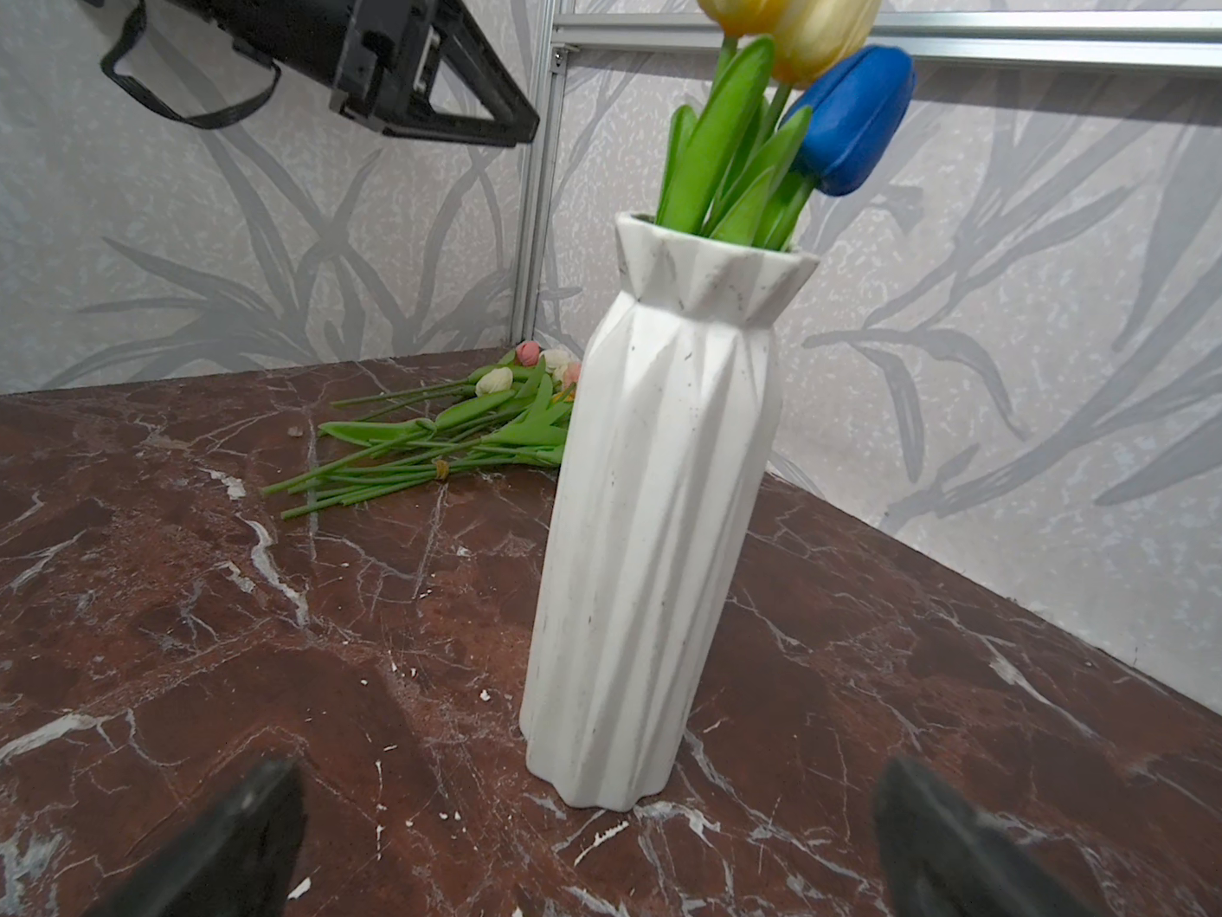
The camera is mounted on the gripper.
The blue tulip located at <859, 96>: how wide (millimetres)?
30 millimetres.

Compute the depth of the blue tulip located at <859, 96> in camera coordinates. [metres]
0.182 metres.

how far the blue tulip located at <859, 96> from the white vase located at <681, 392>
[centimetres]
10.2 centimetres.

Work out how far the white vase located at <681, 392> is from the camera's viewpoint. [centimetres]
19.5 centimetres.

